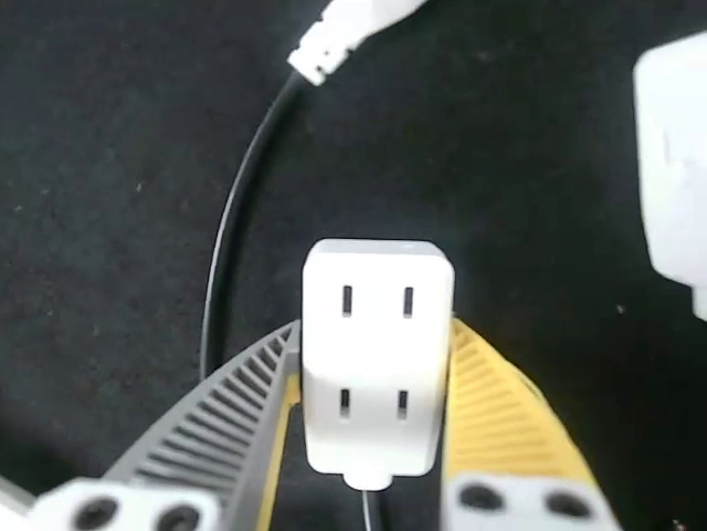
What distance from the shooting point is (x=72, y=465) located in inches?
5.81

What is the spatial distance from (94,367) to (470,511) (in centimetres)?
11.4

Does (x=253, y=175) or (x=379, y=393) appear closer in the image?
(x=379, y=393)

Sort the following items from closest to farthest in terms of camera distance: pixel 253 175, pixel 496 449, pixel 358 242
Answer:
pixel 496 449
pixel 358 242
pixel 253 175

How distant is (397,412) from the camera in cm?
11.1

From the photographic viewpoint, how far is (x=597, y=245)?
0.12 metres

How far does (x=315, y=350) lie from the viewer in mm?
110

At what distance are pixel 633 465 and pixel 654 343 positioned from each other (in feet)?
0.11

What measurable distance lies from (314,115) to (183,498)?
0.300ft

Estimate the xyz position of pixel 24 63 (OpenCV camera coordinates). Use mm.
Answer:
(-86, -53, 136)

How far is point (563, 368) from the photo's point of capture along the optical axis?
129mm

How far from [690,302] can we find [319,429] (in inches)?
3.75

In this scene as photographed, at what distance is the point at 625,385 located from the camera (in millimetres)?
127

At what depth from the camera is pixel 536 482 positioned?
0.08 metres

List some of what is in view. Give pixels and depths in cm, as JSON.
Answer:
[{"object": "white outlet block", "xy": [378, 375], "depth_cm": 11.0}]

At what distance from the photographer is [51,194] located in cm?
14.0

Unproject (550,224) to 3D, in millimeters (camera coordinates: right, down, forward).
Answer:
(52, -9, 125)

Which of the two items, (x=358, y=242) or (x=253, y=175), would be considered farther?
(x=253, y=175)
